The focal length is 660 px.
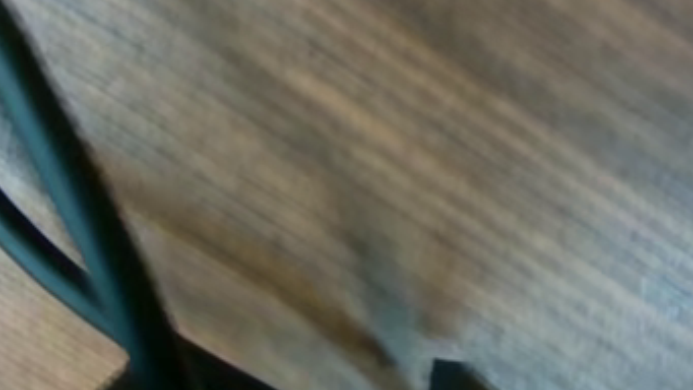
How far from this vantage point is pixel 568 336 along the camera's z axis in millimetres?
106

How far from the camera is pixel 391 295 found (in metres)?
0.106

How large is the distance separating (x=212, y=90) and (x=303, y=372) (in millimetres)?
51

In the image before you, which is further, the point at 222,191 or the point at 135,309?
the point at 222,191

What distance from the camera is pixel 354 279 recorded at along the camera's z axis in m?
0.106

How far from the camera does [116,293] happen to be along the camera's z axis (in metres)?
0.064

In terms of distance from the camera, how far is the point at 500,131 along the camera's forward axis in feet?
0.309

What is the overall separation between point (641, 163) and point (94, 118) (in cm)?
8.0

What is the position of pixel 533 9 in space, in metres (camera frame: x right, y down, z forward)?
(0.025, -0.025, 0.087)

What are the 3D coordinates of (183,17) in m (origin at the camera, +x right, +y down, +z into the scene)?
(-0.023, -0.026, 0.092)

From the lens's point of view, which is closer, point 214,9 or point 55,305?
point 214,9

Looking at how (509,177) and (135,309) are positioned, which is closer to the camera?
(135,309)

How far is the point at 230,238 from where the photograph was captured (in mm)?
105

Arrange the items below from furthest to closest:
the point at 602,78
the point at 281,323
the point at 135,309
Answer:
the point at 281,323 > the point at 602,78 > the point at 135,309

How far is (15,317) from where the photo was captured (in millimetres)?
116

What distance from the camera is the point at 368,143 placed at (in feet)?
0.317

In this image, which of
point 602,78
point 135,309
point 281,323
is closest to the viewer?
point 135,309

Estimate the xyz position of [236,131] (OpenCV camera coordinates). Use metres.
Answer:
(-0.017, -0.010, 0.098)

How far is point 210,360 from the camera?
0.374 feet

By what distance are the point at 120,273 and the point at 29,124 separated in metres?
0.017

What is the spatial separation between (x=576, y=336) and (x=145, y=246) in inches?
2.75

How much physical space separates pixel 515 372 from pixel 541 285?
0.054 feet

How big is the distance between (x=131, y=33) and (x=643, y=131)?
0.074m
